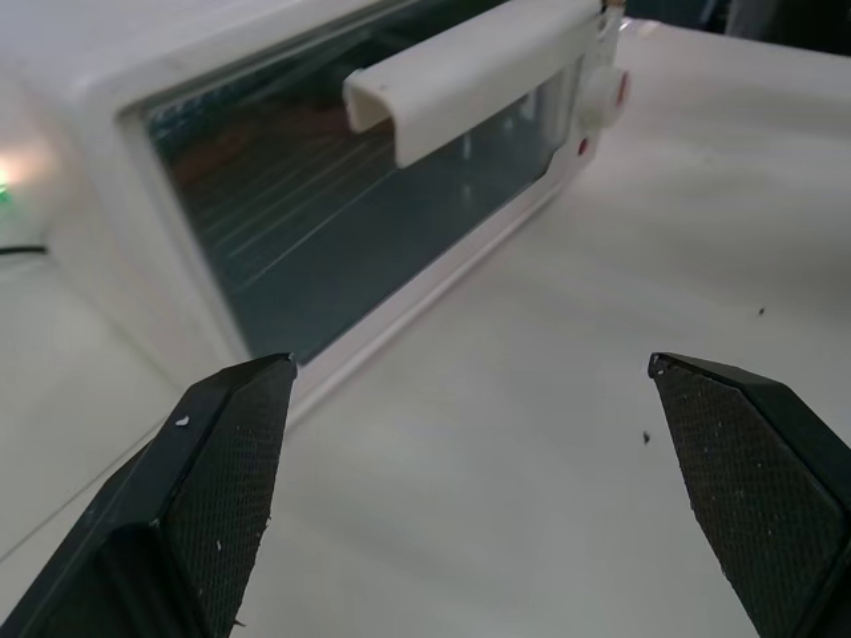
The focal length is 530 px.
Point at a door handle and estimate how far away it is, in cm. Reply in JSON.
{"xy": [466, 80], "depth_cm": 17.0}
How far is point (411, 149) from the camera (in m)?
0.168
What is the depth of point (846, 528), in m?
0.057
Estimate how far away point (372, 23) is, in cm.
17.7
